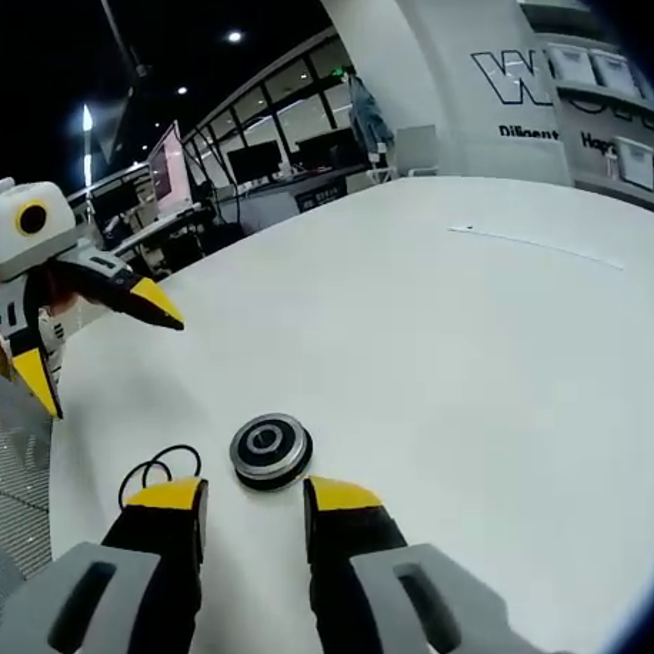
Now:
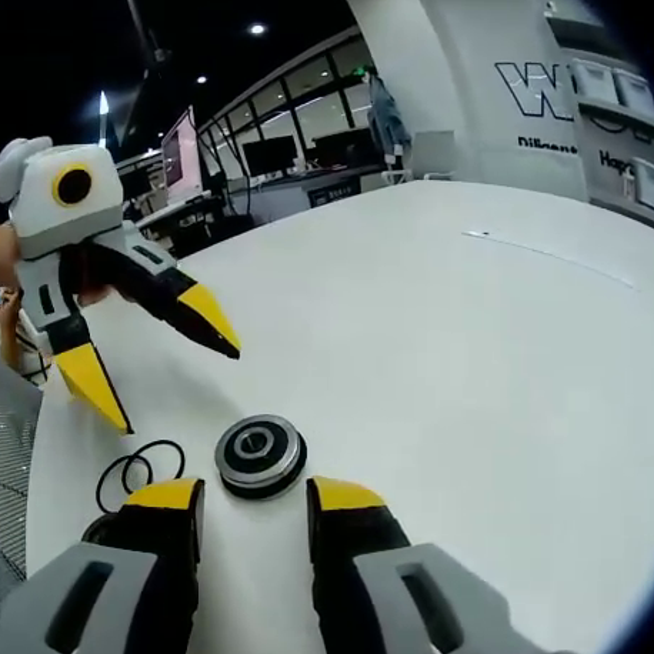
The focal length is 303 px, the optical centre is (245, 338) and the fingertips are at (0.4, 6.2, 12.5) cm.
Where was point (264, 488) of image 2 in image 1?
[274, 480]
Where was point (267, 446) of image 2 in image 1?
[276, 441]
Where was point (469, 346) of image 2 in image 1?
[457, 338]
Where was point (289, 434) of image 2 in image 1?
[296, 431]
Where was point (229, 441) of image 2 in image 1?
[242, 439]
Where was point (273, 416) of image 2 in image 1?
[281, 414]
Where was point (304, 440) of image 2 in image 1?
[310, 435]
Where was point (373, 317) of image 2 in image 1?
[364, 317]
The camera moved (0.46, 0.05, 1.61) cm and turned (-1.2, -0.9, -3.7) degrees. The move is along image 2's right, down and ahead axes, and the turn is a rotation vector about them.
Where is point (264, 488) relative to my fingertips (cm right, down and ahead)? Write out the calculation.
Same point in image 1: (274, 480)
Lens distortion: too large to triangulate
Depth ≈ 12.3 cm
Right of the camera ≈ 0.9 cm
Down from the camera ≈ 6.7 cm
From the fingertips = (right, down, depth) - fingertips = (0.9, 6.7, 12.3) - (0.4, 6.2, 12.5) = (0.5, 0.5, -0.2) cm
If I closed now, would that point be between the fingertips? yes
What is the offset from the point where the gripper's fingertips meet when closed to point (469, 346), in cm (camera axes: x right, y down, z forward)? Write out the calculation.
Same point in image 1: (457, 338)
Lens distortion: too large to triangulate
Depth ≈ 16.4 cm
Right of the camera ≈ 15.1 cm
Down from the camera ≈ 0.5 cm
From the fingertips = (right, down, depth) - fingertips = (15.1, 0.5, 16.4) - (0.4, 6.2, 12.5) = (14.7, -5.7, 3.9) cm
If I closed now, would that point be between the fingertips? no
